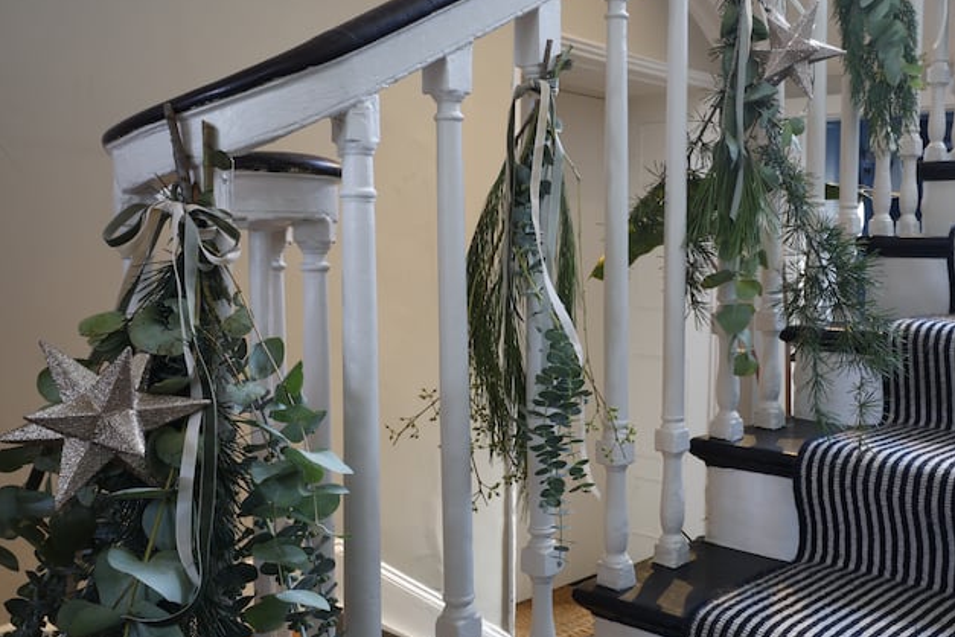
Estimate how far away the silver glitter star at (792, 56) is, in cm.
121.9
